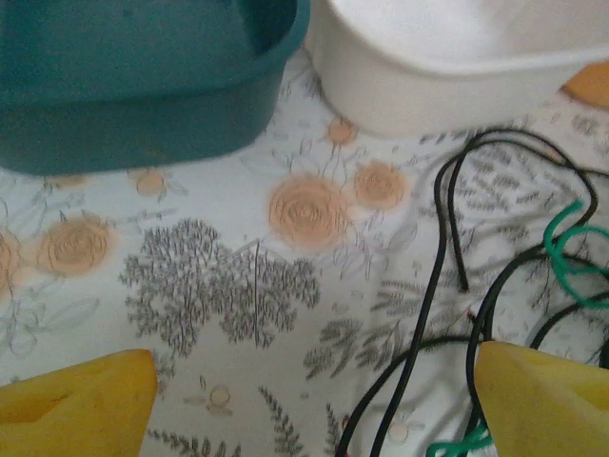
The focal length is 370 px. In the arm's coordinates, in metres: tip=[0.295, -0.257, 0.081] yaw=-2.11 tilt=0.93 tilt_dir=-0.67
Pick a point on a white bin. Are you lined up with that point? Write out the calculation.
White bin: at (406, 67)
Spot straight below the gripper: (286, 384)
Offset right in the picture ≈ 0.039 m
Offset up in the picture ≈ 0.113 m
Picture right, in the arm's axes = (cos(yaw), sin(yaw)) = (cos(-2.11), sin(-2.11)) = (-0.513, -0.858)
Picture up, in the arm's axes = (-sin(yaw), cos(yaw)) = (0.858, -0.513)
Move = offset right × picture right + offset up × picture up = 0.039 × (-0.513, -0.858) + 0.113 × (0.858, -0.513) = (0.077, -0.091) m
Goal = tip + move = (0.295, -0.257) + (0.077, -0.091) = (0.372, -0.348) m
Length of the move = √(0.077² + (-0.091)²) = 0.119 m
Lined up (within 0.02 m)? 0.119 ≥ 0.02, so no
